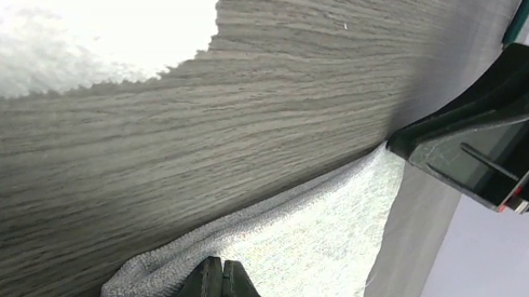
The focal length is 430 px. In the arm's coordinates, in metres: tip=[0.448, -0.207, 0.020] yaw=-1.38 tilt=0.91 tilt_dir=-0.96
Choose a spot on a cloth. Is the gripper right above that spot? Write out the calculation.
Cloth: pixel (306, 243)
Going straight down, the gripper lands at: (208, 258)
Gap right in the image ≈ 0.071 m
Gap up in the image ≈ -0.031 m, after correcting for the viewing angle (in raw pixels, the point is above the landing spot)
Image right, in the arm's axes = (cos(yaw), sin(yaw)) = (cos(-1.38), sin(-1.38)) = (0.190, -0.982)
Image up, in the arm's axes = (-sin(yaw), cos(yaw)) = (0.982, 0.190)
Move = gap right * image right + gap up * image up = 0.071 * (0.190, -0.982) + (-0.031) * (0.982, 0.190) = (-0.017, -0.076) m
New position = tip + move = (0.448, -0.207) + (-0.017, -0.076) = (0.431, -0.283) m
Distance to move = sqrt((-0.017)^2 + (-0.076)^2) = 0.078 m
Lined up (within 0.02 m)? 0.078 >= 0.02, so no
